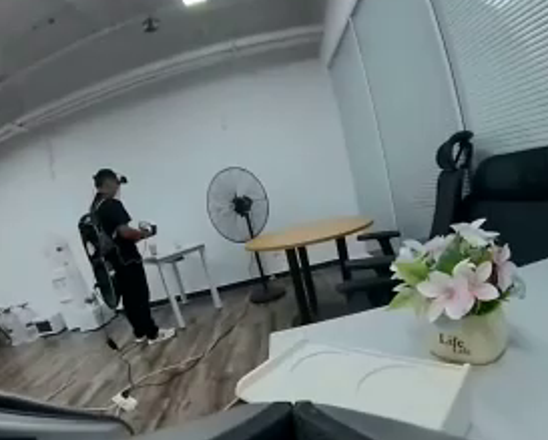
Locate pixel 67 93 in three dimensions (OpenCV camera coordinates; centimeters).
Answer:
(-250.9, -158.3, 325.0)

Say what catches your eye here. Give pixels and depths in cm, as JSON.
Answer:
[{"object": "box", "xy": [370, 386], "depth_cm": 28.6}]

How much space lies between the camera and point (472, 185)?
3.497 ft

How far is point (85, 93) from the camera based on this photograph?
3222 mm

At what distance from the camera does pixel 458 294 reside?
30.9 cm

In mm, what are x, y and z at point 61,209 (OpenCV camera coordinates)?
(-2835, -189, 3641)

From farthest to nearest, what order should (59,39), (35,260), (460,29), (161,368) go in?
(35,260) > (59,39) > (161,368) > (460,29)

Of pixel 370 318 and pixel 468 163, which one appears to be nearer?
pixel 370 318

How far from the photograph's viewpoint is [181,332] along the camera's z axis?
2.73 m

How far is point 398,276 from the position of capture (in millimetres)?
427

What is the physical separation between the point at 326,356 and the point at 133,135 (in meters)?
3.86

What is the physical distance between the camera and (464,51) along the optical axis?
110.7 cm

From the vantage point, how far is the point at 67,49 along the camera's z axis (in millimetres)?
2931

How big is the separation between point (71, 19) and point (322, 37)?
270.7 cm

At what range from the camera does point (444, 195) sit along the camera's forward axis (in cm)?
126.8

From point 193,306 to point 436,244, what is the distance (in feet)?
11.14

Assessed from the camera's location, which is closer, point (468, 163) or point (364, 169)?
point (468, 163)

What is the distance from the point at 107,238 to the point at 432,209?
8.458 feet
